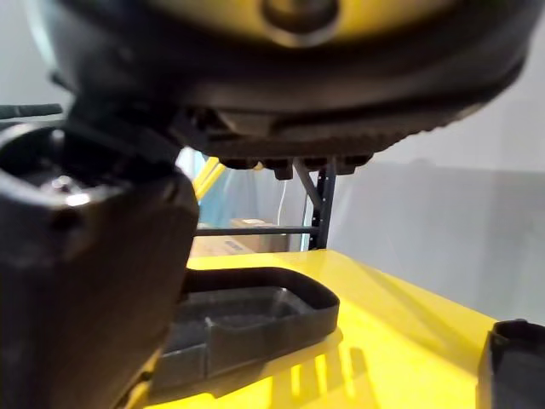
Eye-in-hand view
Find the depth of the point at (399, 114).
6.1 cm from the camera.
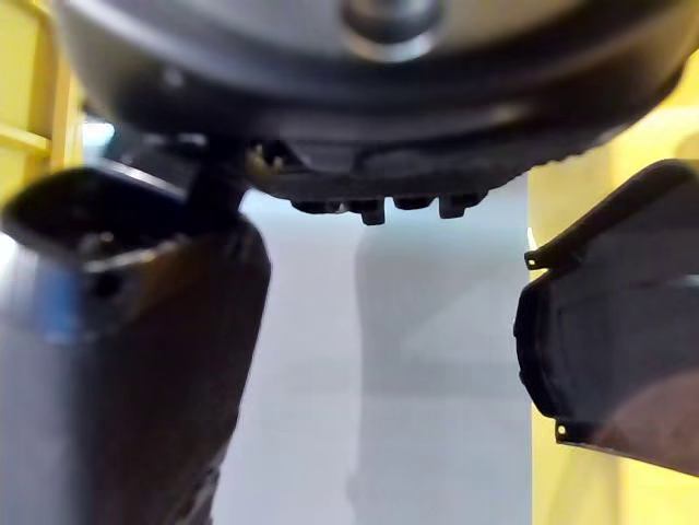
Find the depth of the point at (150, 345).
4.6 cm from the camera.
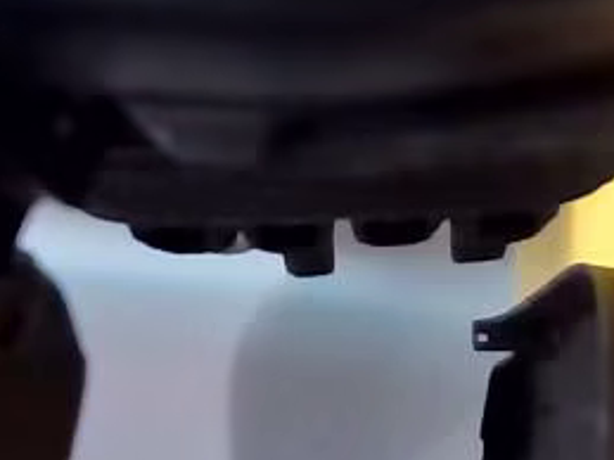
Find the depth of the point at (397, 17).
4.9 cm from the camera.
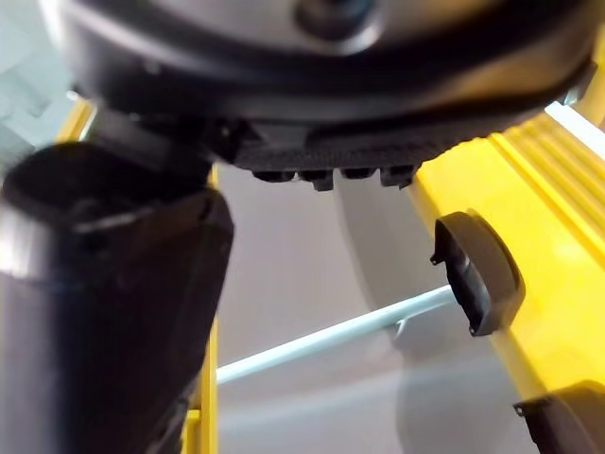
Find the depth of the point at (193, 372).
6.2 cm from the camera.
